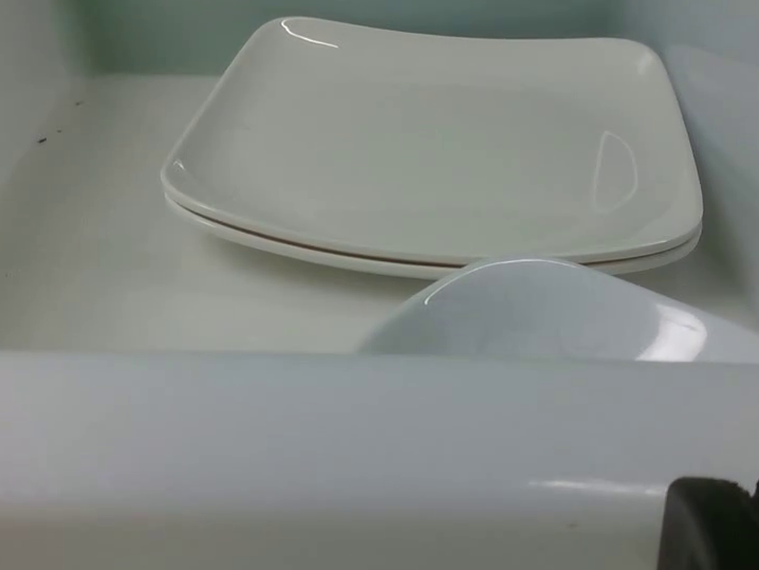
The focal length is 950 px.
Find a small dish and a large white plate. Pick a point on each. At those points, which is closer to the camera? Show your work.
Small dish: at (516, 308), depth ≈ 32.5 cm
Large white plate: at (407, 147), depth ≈ 47.6 cm
Comparison: 32.5 < 47.6
Closer to the camera: small dish
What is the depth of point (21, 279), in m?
0.40
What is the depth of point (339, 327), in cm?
37.4
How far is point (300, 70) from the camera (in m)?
0.54
